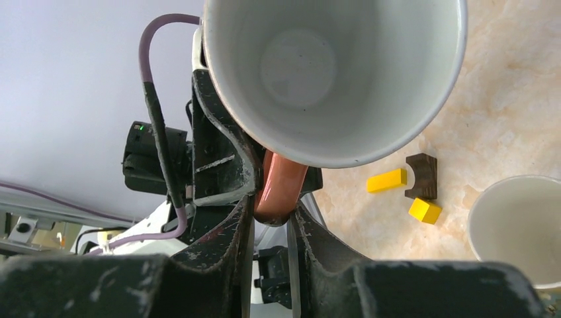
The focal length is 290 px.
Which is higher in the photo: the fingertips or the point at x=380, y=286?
The fingertips are higher in the photo.
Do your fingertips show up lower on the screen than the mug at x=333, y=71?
Yes.
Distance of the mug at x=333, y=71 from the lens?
Roughly 0.120 meters from the viewpoint.
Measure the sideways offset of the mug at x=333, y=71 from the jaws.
Something like 0.026 meters to the right.
